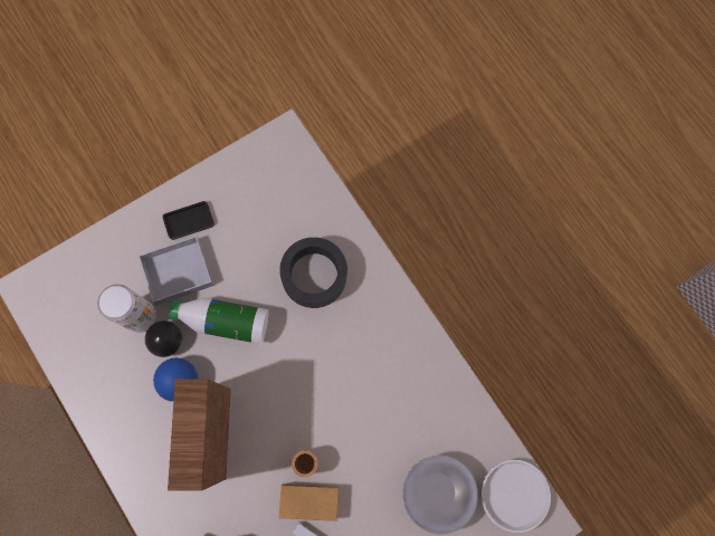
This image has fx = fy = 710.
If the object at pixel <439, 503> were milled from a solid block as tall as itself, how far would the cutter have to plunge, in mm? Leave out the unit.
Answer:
35
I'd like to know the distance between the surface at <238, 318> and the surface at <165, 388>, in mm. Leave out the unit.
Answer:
147
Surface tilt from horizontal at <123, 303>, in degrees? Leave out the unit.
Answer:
0
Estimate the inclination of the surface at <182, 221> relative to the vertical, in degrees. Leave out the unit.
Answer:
90
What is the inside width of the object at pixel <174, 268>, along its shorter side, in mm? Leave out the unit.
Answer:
76
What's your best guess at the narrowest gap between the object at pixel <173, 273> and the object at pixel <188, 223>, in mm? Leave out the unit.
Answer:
15
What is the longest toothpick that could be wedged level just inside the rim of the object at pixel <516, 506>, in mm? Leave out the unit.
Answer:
100
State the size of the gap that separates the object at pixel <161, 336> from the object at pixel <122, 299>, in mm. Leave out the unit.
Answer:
6
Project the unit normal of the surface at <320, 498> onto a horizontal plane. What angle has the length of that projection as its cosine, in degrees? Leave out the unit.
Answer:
90
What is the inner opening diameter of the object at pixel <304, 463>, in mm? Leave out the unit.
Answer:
29
